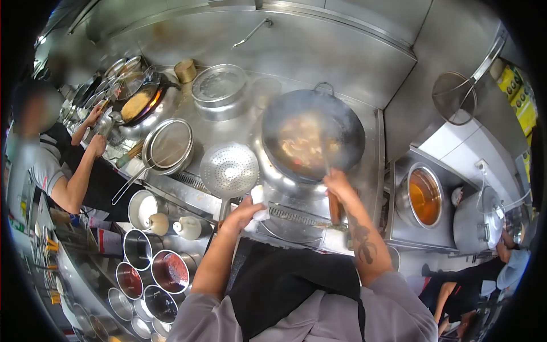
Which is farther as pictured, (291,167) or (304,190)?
(304,190)

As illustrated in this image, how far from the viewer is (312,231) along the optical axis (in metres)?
0.655

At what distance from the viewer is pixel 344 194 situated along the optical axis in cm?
44.0

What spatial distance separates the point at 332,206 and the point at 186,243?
600 millimetres

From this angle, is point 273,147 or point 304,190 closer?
point 273,147

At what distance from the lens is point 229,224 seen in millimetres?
478

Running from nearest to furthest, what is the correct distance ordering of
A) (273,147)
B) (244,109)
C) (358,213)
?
1. (358,213)
2. (273,147)
3. (244,109)

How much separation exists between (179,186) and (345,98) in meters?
1.080

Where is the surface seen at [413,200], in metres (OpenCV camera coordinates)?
(0.630, 0.148, 0.604)

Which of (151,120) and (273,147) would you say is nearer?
(273,147)

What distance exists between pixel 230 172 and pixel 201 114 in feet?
1.334

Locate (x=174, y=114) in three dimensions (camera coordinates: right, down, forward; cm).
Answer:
(-62.2, -32.8, 94.4)

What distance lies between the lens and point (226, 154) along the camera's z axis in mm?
792

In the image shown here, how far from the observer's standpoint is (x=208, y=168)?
75.8 cm

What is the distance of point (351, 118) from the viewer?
73.4 centimetres

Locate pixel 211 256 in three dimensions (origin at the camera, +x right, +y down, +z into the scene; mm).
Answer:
(-165, 233, 398)

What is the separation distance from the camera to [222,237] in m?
0.450

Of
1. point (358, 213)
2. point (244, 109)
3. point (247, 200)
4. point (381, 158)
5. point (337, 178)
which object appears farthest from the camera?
point (244, 109)

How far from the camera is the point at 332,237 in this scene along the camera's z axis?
64.9 centimetres

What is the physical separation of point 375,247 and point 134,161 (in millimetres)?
1062

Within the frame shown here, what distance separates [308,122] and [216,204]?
539mm

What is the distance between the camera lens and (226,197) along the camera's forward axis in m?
0.678

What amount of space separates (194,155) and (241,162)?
273mm
